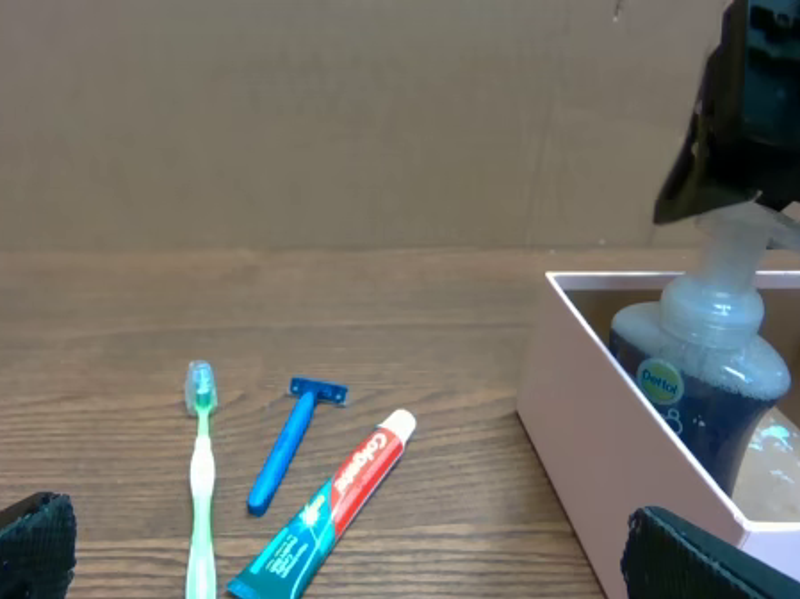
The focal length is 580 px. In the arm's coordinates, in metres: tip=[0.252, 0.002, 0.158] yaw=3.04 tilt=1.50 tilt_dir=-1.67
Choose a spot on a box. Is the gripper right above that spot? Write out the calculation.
Box: pixel (620, 464)
Where the gripper would land: below the picture
Offset right in the picture ≈ 0.123 m
Offset up in the picture ≈ 0.123 m
Picture right, in the arm's axes = (cos(yaw), sin(yaw)) = (cos(3.04), sin(3.04)) = (-0.995, 0.101)
Picture up, in the arm's axes = (-sin(yaw), cos(yaw)) = (-0.101, -0.995)
Move = offset right × picture right + offset up × picture up = 0.123 × (-0.995, 0.101) + 0.123 × (-0.101, -0.995) = (-0.135, -0.110) m
New position = tip + move = (0.252, 0.002) + (-0.135, -0.110) = (0.117, -0.108) m
Distance to move = √((-0.135)² + (-0.110)²) = 0.174 m
Lined up (within 0.02 m)? 0.174 ≥ 0.02, so no
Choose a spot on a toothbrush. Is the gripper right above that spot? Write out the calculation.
Toothbrush: pixel (200, 393)
Where the gripper would land: below the picture
Offset right in the picture ≈ -0.090 m
Offset up in the picture ≈ 0.232 m
Picture right, in the arm's axes = (cos(yaw), sin(yaw)) = (cos(3.04), sin(3.04)) = (-0.995, 0.101)
Picture up, in the arm's axes = (-sin(yaw), cos(yaw)) = (-0.101, -0.995)
Move = offset right × picture right + offset up × picture up = -0.090 × (-0.995, 0.101) + 0.232 × (-0.101, -0.995) = (0.066, -0.240) m
New position = tip + move = (0.252, 0.002) + (0.066, -0.240) = (0.318, -0.238) m
Distance to move = √(0.066² + (-0.240)²) = 0.249 m
Lined up (within 0.02 m)? 0.249 ≥ 0.02, so no
